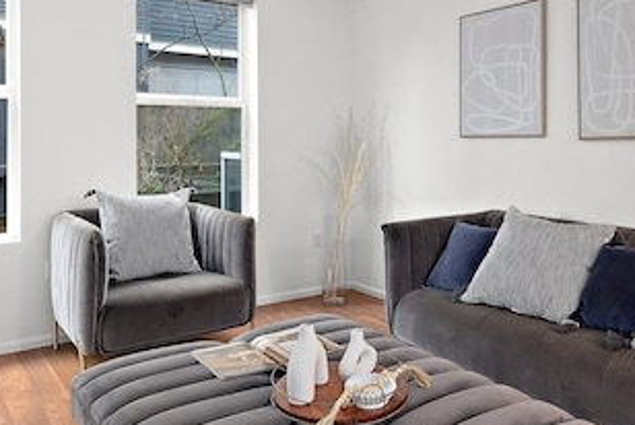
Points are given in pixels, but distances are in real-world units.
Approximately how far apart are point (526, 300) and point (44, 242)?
2655mm

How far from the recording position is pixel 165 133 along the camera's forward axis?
416cm

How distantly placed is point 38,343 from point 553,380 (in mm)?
2822

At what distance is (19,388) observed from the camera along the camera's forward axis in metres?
3.15

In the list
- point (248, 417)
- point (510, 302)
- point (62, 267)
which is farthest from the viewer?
point (62, 267)

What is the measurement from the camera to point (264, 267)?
4521mm

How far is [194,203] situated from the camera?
162 inches

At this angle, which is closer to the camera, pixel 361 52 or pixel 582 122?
pixel 582 122

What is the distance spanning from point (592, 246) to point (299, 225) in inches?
95.0

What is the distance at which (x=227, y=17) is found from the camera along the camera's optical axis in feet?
14.2

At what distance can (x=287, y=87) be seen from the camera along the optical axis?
14.7ft

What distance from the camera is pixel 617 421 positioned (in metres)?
2.11

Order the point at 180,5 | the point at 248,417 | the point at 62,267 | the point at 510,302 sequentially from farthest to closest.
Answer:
1. the point at 180,5
2. the point at 62,267
3. the point at 510,302
4. the point at 248,417

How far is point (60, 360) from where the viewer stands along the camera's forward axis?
11.6 feet

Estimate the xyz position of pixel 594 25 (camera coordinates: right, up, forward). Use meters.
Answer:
(1.43, 0.96, 2.99)

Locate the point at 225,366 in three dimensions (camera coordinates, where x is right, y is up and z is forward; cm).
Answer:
(-29, -48, 207)

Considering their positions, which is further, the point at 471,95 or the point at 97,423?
the point at 471,95

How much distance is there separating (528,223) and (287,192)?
2.08 metres

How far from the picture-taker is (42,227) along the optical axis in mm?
3653

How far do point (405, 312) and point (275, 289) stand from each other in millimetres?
1699

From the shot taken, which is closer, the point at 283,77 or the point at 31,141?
the point at 31,141

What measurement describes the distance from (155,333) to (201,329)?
0.24 metres

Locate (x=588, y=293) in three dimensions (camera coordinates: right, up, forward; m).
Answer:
(1.11, -0.32, 2.51)
